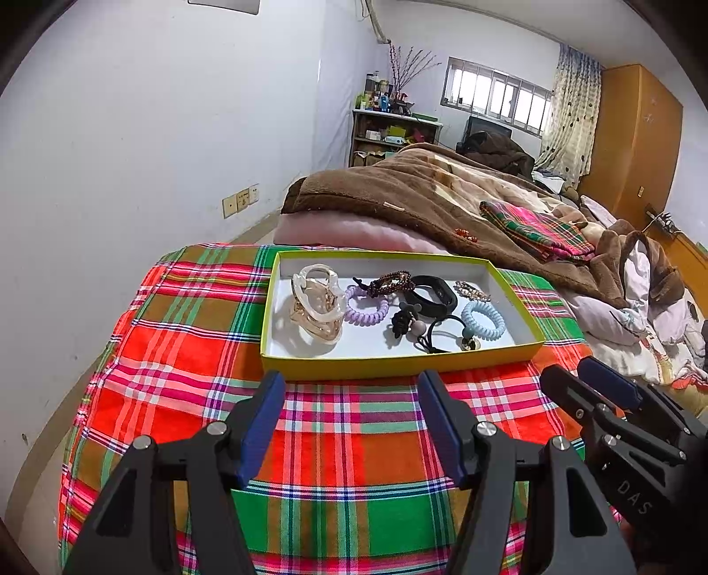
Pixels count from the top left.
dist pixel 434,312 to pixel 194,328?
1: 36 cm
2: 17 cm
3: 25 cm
3
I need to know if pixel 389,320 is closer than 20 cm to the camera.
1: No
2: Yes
1
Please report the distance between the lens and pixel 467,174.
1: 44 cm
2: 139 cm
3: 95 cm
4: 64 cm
3
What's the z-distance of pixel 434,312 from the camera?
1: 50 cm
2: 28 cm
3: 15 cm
2
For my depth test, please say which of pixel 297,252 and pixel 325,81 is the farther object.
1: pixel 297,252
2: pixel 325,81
2
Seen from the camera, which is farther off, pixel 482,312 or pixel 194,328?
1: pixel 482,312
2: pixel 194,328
1
